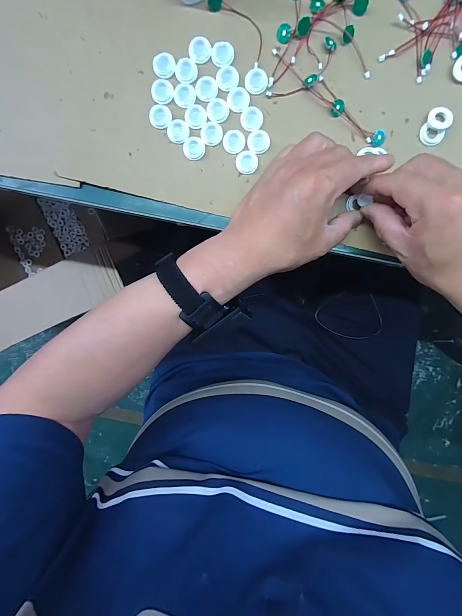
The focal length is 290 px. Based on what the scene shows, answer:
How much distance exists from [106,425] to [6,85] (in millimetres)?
458

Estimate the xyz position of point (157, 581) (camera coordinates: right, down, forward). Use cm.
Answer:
(-4.9, 18.4, 19.7)

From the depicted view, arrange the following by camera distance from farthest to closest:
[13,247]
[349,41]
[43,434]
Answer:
[13,247] → [349,41] → [43,434]

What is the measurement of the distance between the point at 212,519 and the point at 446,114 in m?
0.427

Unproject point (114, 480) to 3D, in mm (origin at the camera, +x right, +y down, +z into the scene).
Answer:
(-114, 169, 286)

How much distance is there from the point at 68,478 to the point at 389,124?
1.473ft

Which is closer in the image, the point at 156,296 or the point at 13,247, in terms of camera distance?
the point at 156,296

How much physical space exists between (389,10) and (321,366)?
16.45 inches

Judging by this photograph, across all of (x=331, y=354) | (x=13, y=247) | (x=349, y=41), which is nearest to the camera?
(x=349, y=41)

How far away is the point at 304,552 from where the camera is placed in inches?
8.38

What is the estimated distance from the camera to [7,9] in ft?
0.972

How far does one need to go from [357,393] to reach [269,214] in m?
0.325

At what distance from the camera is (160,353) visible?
28.4cm

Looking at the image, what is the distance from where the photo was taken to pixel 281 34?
0.290 meters

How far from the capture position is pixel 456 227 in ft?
0.714

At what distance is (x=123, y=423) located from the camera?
501 millimetres

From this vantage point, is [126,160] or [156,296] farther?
[126,160]

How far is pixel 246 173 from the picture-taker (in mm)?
309

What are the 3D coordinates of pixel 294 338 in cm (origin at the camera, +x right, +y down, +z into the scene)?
(10.2, 4.9, 47.0)

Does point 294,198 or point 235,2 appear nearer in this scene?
point 294,198

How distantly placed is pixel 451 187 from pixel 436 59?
0.171 metres

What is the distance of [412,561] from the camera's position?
22.6 cm

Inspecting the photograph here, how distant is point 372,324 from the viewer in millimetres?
462
